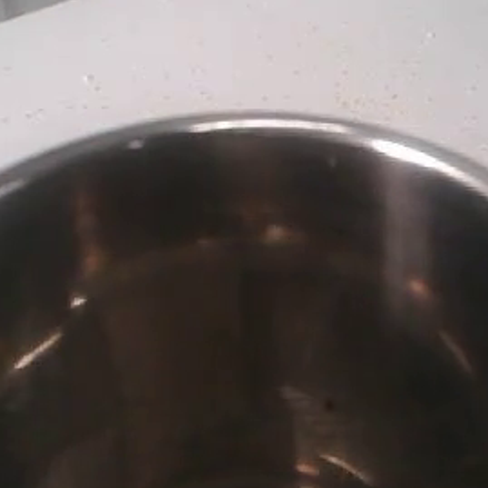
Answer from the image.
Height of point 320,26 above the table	0 mm
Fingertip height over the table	140 mm
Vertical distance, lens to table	247 mm
